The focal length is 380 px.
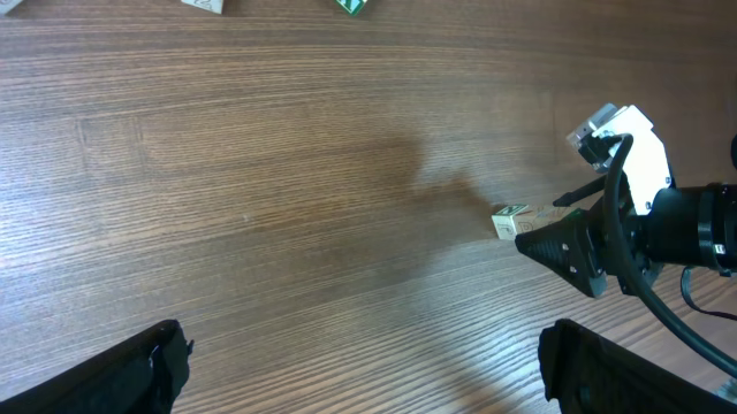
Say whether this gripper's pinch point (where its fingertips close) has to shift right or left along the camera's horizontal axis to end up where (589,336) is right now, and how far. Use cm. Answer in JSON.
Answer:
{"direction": "right", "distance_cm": 4.9}

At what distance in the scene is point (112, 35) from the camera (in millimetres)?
276

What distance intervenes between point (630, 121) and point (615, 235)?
0.253ft

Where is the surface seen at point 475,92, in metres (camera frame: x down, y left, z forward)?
(-0.127, -0.116, 0.410)

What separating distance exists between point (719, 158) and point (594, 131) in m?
0.551

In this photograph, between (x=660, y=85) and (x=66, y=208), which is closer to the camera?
(x=66, y=208)

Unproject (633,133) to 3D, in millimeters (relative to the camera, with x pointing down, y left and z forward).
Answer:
(-50, -179, 250)

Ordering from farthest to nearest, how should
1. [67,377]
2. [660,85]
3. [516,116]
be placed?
[660,85] → [516,116] → [67,377]

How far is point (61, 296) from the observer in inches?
10.31

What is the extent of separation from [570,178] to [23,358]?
0.553m

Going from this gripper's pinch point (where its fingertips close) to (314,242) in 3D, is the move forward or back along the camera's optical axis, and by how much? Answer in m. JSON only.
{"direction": "forward", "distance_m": 0.240}

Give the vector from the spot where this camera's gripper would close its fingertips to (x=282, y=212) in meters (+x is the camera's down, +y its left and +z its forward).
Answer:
(-0.030, 0.074, 0.229)

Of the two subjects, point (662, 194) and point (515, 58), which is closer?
point (662, 194)

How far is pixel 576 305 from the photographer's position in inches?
18.49

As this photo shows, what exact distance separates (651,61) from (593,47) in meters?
0.125

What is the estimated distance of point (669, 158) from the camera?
0.555 meters

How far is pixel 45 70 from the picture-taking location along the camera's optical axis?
0.260m

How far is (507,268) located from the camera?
42.5cm

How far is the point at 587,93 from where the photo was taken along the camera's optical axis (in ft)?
1.588

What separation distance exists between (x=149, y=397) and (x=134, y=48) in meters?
0.289

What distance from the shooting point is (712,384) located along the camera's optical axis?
593 mm

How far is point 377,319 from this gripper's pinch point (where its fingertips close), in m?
0.274

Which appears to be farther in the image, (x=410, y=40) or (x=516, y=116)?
(x=516, y=116)

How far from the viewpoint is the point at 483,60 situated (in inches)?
16.33

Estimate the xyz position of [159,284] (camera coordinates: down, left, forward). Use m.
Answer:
(0.059, 0.162, 0.286)

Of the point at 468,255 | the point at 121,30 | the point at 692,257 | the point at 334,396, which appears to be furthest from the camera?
the point at 468,255

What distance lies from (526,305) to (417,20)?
340 millimetres
